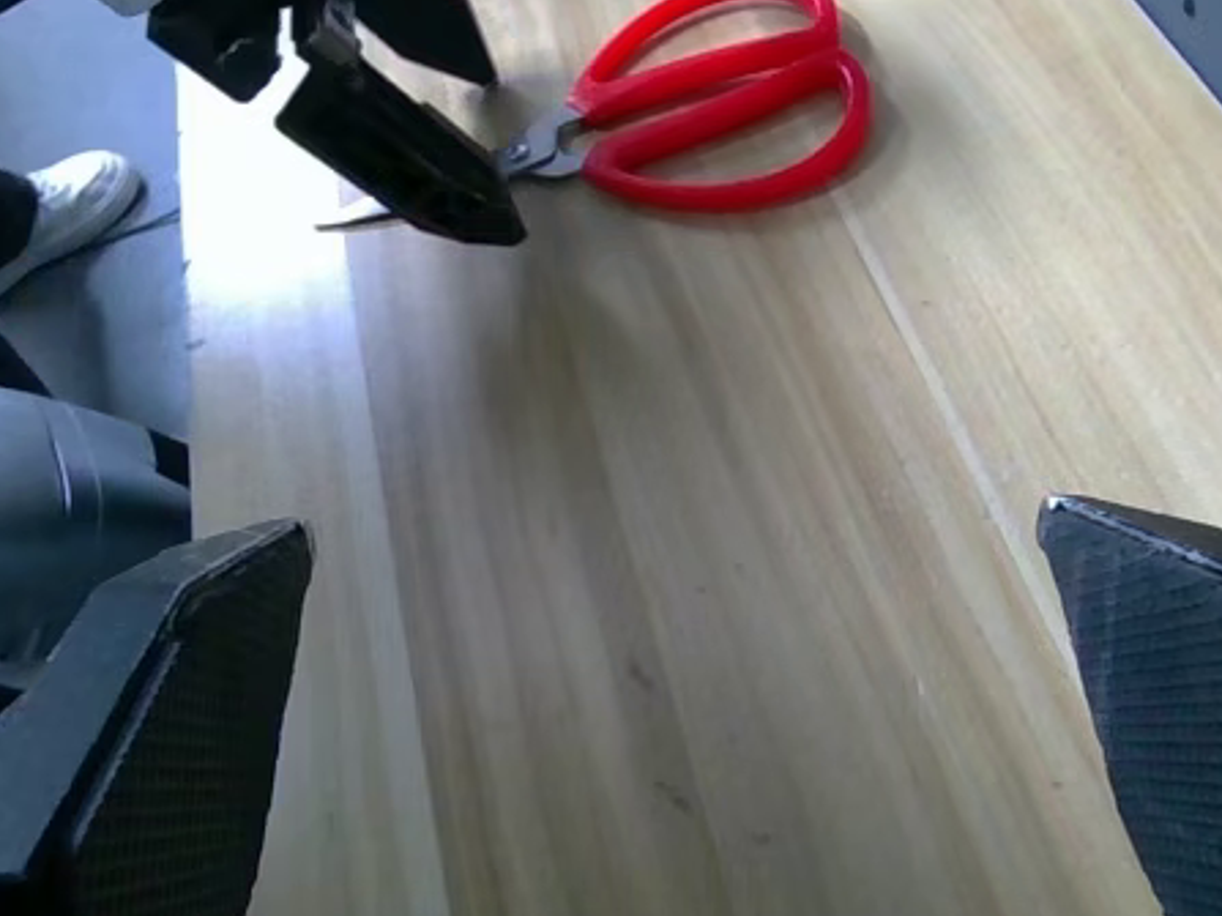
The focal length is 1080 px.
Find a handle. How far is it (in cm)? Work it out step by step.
Position in the image: (829, 72)
Edges: (623, 199), (869, 100)
Apparent span = √((869 − 623)² + (199 − 100)²) = 265 px
Actual span ≈ 7.3 cm
Depth = focal length × actual span / apparent span = 1080 × 7.3 / 265 = 29.8 cm
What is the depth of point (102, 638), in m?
0.072
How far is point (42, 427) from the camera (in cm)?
39.9
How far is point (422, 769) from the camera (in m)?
0.242
